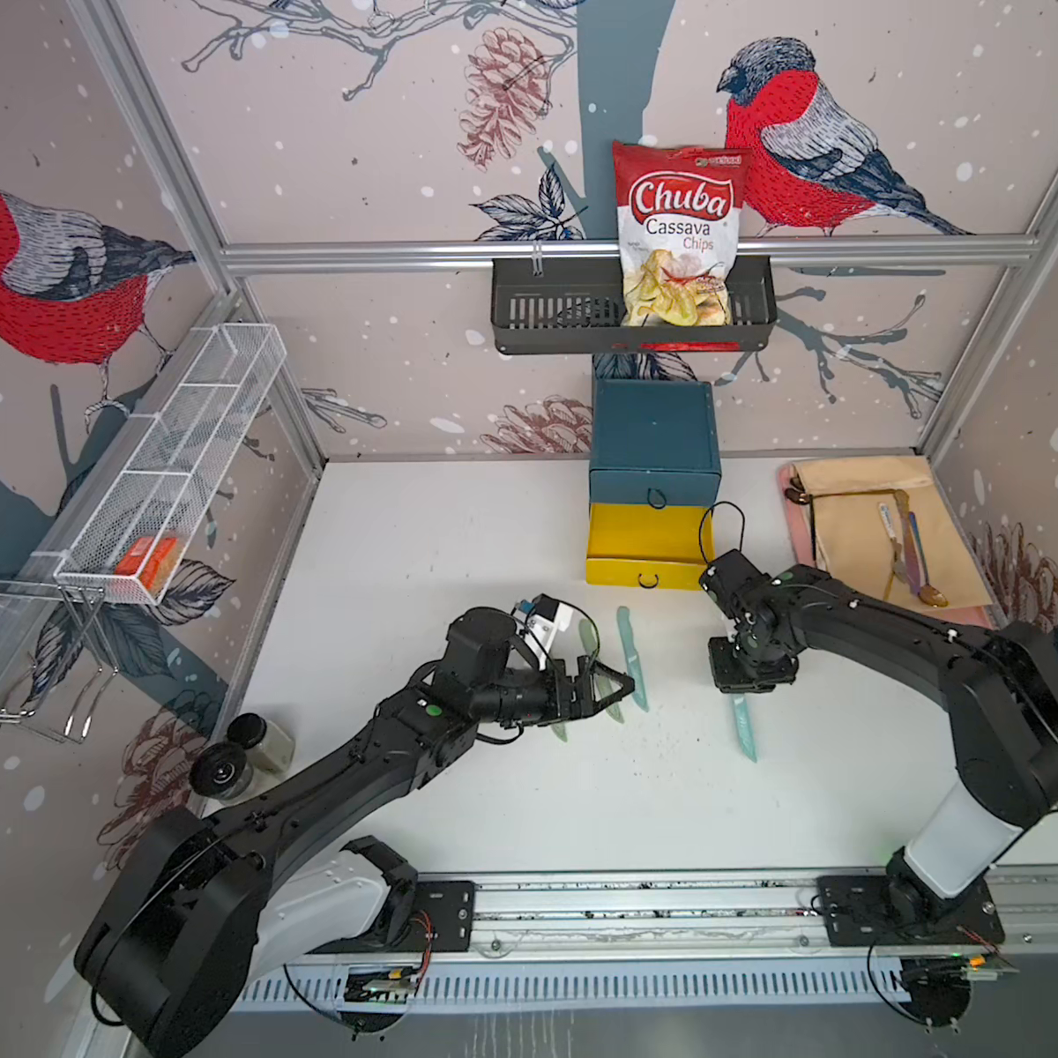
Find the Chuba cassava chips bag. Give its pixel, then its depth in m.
(680, 209), 0.834 m
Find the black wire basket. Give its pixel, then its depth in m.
(545, 304), 0.958 m
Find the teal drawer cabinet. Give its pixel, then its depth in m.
(658, 442), 0.945 m
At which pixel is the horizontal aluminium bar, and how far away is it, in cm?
(232, 246), 94.4 cm
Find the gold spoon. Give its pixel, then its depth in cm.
(932, 595), 100.7 cm
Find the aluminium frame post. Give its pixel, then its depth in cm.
(198, 211), 87.9 cm
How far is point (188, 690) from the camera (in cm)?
89.4
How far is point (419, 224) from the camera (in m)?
0.93
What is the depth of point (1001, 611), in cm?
106.5
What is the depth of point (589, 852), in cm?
80.9
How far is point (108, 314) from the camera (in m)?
0.77
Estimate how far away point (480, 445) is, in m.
1.26
